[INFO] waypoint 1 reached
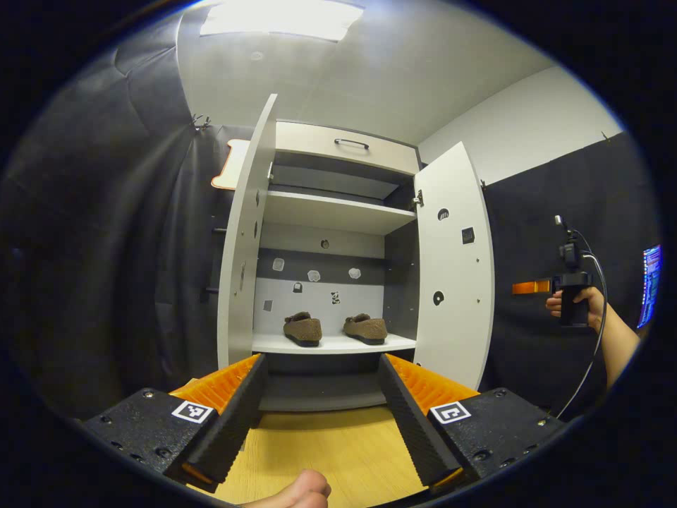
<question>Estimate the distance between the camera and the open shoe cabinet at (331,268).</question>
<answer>33.2 inches.</answer>
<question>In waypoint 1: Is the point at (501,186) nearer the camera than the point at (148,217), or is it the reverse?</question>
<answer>The point at (148,217).</answer>
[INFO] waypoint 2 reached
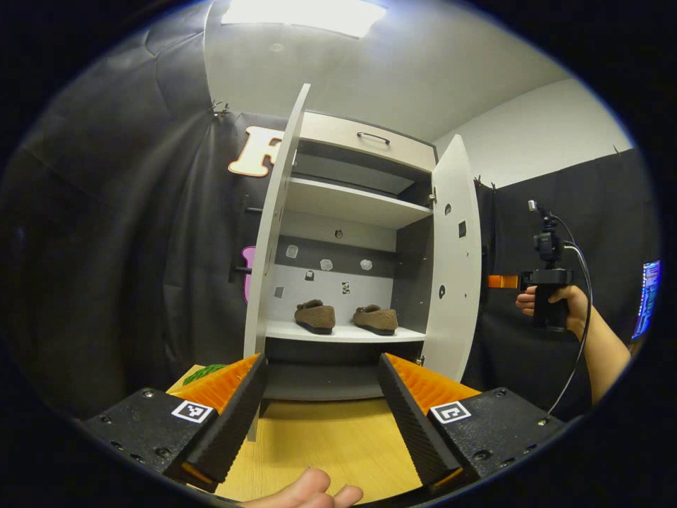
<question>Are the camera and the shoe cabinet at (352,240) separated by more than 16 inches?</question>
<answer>Yes.</answer>
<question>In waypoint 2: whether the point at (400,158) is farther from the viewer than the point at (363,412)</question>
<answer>Yes.</answer>
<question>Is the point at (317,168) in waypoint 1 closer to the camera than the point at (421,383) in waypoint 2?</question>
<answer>No.</answer>
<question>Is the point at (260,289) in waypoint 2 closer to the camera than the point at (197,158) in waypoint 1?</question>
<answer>Yes.</answer>
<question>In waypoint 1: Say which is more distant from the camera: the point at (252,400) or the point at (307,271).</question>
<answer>The point at (307,271).</answer>
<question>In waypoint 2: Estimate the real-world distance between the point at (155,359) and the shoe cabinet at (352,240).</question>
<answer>36.0 inches.</answer>
